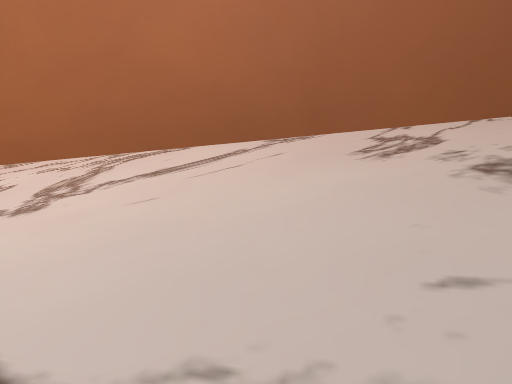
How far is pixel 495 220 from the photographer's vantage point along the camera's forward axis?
135 millimetres

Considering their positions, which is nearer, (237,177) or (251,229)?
(251,229)

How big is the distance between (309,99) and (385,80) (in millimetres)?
128

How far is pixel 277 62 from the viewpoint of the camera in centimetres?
66.6

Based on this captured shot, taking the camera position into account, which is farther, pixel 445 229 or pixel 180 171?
pixel 180 171

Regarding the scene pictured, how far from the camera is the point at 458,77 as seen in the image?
1.876 ft

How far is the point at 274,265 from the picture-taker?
0.13 metres

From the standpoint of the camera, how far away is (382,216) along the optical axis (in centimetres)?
15.5

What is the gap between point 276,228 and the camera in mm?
159

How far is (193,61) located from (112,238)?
24.12 inches

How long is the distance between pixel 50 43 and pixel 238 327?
37.10 inches

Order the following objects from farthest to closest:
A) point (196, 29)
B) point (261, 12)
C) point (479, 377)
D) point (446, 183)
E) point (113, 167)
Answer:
point (196, 29), point (261, 12), point (113, 167), point (446, 183), point (479, 377)

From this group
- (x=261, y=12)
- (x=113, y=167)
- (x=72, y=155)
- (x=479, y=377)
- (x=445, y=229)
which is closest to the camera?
(x=479, y=377)

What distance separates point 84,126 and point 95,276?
0.83 metres

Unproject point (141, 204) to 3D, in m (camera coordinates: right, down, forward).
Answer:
(-0.071, 0.008, 0.233)

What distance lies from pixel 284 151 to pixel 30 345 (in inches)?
10.85

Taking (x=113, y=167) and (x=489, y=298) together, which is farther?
(x=113, y=167)

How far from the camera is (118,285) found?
0.13 metres

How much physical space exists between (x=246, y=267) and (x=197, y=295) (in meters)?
0.02

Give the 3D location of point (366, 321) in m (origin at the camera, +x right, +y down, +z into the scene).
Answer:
(0.026, 0.031, 0.090)

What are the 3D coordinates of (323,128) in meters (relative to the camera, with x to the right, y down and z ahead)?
(0.120, -0.113, 0.669)

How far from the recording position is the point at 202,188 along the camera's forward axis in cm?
25.2

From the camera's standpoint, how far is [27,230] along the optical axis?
213 millimetres
